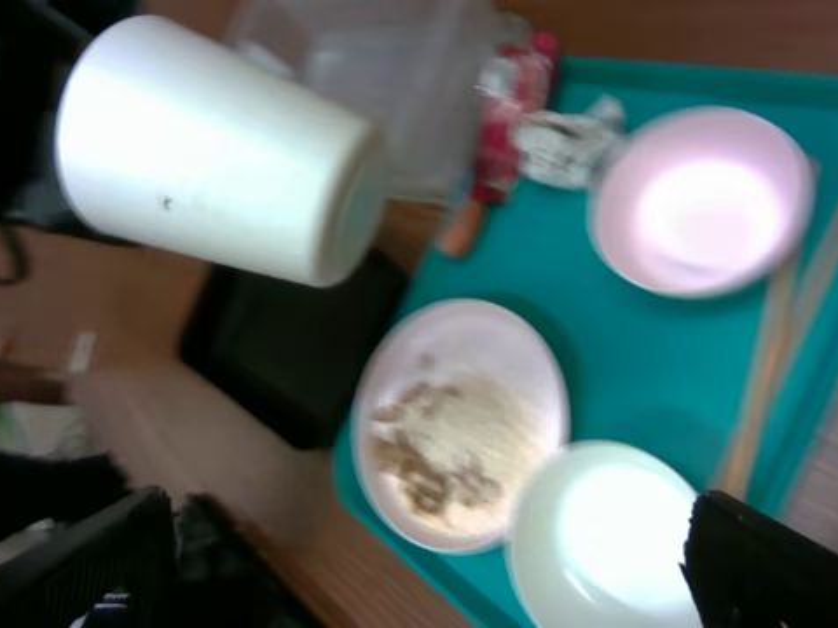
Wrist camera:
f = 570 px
Centering the tool tip on the teal tray near (x=653, y=351) calls for a sideways translation of 14.6 centimeters to the right.
With the gripper as reference, the white bowl near (x=704, y=194) sits to the right.
For the fingertips to be even with the white bowl near (x=704, y=194), the arm must advance 29.4 centimeters.
